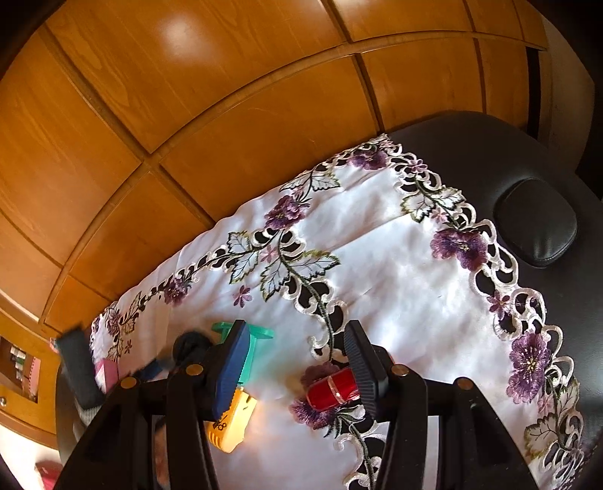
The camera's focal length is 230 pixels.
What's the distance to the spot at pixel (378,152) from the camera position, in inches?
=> ~11.5 in
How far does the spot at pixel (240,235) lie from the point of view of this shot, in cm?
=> ~31.5 cm
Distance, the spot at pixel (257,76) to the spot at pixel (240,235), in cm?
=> ~24.6 cm
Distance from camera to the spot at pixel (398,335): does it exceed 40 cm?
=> no
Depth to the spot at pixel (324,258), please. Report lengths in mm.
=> ~243 mm
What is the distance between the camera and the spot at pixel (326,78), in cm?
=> ~28.2 cm
